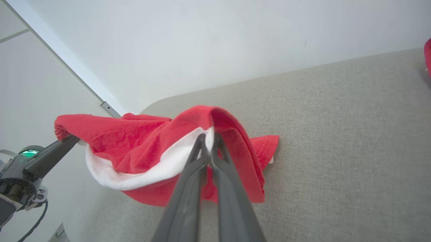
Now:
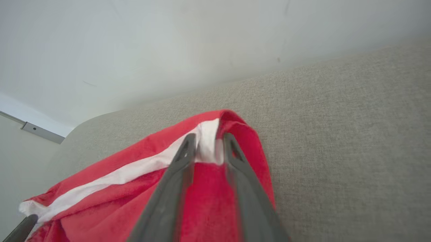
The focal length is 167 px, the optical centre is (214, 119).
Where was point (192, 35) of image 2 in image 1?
[280, 13]
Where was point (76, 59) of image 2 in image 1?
[199, 34]
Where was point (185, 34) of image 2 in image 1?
[275, 13]
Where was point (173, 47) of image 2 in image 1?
[265, 22]
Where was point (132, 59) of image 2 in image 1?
[236, 32]
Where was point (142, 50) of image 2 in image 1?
[244, 25]
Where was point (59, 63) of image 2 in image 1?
[187, 36]
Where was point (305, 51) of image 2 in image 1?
[355, 23]
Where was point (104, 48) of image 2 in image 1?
[221, 25]
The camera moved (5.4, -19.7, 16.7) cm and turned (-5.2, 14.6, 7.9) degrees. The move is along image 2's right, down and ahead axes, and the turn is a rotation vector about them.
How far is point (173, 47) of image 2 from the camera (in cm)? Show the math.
Match in image 1: (265, 22)
Lens distortion: small
Without the rotation = (265, 22) rotated by (5.2, -14.6, -7.9) degrees = (208, 1)
Parallax in y = 1 - 47 = -46 px
Pixels from centre = 1 - 119 = -118 px
Depth = (focal length * move down - pixels from centre * move ahead) / parallax = (167 * (-19.7) - (-118) * 16.7) / (-46) = (-3289.9 - (-1970.6)) / (-46) = -1319.3 / (-46) = 28.7 cm
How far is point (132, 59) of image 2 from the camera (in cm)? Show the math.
Match in image 1: (236, 32)
Lens distortion: small
Without the rotation = (236, 32) rotated by (5.2, -14.6, -7.9) degrees = (179, 12)
Parallax in x = 179 - 132 = 47 px
Pixels from centre = 179 - 214 = -35 px
Depth = (focal length * move right - pixels from centre * move ahead) / parallax = (167 * 5.4 - (-35) * 16.7) / 47 = (901.8 - (-584.5)) / 47 = 1486.3 / 47 = 31.6 cm
